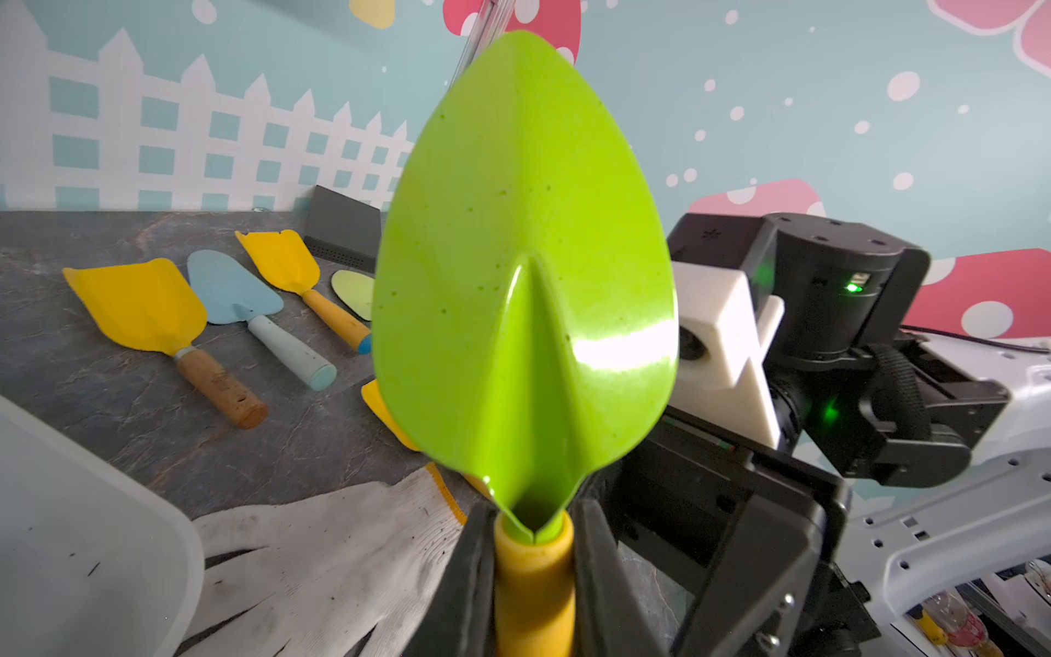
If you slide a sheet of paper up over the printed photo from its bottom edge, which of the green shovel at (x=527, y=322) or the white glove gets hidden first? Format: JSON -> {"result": "the white glove"}
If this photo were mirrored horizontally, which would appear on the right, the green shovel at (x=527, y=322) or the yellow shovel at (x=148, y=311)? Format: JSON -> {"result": "the yellow shovel"}
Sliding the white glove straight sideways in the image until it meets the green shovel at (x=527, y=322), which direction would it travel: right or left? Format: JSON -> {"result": "right"}
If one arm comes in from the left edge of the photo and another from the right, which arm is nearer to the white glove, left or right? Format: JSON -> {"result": "left"}
